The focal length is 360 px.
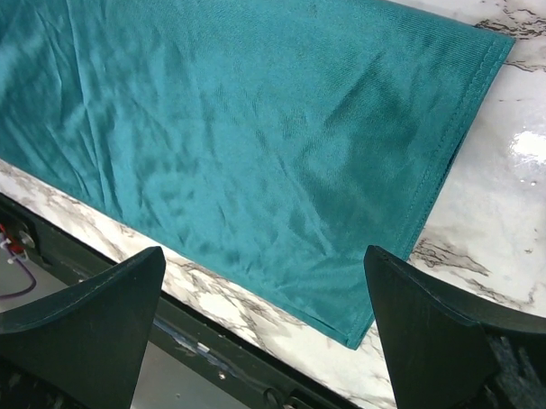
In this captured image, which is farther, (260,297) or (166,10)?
(260,297)

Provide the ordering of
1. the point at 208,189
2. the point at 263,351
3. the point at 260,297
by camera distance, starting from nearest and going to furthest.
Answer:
the point at 208,189
the point at 260,297
the point at 263,351

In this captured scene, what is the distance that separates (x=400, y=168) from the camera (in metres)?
0.183

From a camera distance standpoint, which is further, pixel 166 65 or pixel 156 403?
pixel 156 403

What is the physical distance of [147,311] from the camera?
0.425ft

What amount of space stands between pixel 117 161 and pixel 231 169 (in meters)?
0.122

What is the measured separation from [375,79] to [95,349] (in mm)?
155

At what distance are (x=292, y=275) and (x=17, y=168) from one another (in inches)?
14.27

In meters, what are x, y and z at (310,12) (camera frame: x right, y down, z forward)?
(0.018, -0.090, 0.165)

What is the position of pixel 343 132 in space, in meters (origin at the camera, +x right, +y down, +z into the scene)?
(0.038, -0.038, 0.189)

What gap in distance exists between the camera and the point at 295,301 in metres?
0.281

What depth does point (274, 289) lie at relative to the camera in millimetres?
288

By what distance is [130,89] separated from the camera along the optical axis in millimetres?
252

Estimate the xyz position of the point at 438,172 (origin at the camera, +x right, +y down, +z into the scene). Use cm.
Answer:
(8.1, -1.6, 17.1)

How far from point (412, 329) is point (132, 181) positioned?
271 mm

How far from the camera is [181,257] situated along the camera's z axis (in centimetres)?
34.1

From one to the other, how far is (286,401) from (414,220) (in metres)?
0.285

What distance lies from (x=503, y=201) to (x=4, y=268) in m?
0.813

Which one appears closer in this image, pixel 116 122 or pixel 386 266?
pixel 386 266

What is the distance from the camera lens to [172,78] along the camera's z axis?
22.8 cm

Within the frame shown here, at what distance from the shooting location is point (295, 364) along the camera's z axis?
0.344 meters

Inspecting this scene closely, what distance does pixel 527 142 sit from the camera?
0.151 metres

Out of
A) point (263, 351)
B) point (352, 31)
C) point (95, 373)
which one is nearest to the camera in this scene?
point (95, 373)
